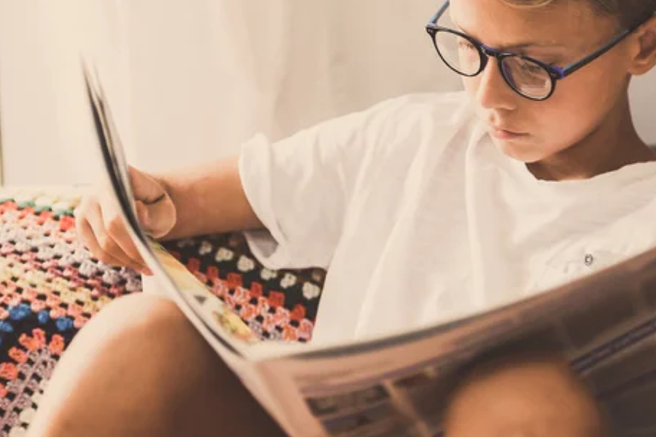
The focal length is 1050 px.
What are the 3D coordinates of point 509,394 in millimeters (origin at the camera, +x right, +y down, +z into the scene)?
(113, 109, 652)

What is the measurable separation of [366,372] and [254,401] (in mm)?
262

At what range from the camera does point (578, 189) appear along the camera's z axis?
0.92m

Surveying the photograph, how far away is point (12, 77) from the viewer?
1440 mm

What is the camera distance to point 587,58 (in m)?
0.85

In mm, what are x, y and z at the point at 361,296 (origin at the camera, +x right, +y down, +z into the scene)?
(30, 71, 960)

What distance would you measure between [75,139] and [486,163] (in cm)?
59

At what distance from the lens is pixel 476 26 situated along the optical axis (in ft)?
2.82

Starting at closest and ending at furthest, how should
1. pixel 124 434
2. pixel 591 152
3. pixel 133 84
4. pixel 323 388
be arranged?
pixel 323 388, pixel 124 434, pixel 591 152, pixel 133 84

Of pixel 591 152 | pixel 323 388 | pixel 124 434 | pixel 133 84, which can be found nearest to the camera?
pixel 323 388

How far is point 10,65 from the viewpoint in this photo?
1.44 m

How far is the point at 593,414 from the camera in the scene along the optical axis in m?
0.66

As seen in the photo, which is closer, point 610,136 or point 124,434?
point 124,434

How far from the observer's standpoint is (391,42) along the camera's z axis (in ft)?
4.21

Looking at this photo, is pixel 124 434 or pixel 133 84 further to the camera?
pixel 133 84

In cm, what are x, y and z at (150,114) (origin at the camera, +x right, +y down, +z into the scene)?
(-21, -12, 124)

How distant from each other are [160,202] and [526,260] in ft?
1.10

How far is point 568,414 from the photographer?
644 mm

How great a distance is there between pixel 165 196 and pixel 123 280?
4.9 inches

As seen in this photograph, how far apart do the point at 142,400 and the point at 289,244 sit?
265 millimetres

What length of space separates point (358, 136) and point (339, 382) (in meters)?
0.44

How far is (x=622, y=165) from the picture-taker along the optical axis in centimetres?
96

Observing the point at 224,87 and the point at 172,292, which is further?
the point at 224,87
